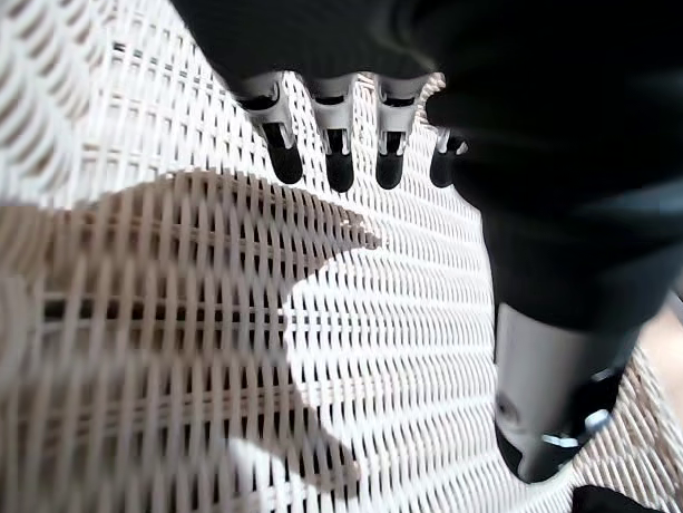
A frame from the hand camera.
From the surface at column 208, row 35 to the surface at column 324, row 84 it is 4.0 centimeters.
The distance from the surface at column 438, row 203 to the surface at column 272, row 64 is 21.5 centimeters.
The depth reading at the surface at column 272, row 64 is 8.0 centimeters.
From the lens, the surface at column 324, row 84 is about 10.8 centimeters away.
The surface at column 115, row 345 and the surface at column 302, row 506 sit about 7.6 centimeters from each other.
